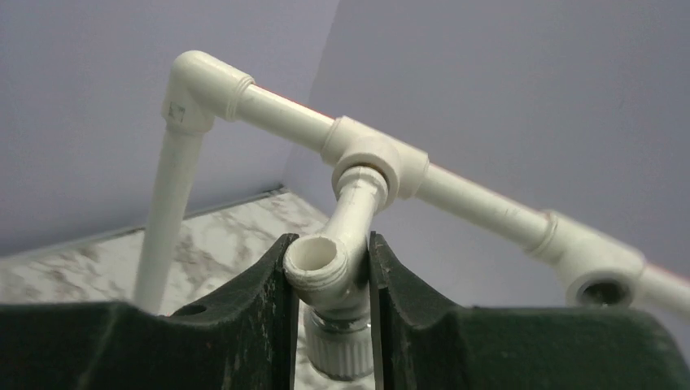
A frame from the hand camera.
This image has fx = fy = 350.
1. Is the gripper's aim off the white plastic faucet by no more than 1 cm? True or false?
false
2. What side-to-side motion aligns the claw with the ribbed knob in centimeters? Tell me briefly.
Looks like 0.2 cm right.
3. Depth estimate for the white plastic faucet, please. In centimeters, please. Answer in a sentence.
The camera is 19.8 cm from the white plastic faucet.
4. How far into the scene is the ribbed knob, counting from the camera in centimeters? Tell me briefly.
About 13.3 cm.
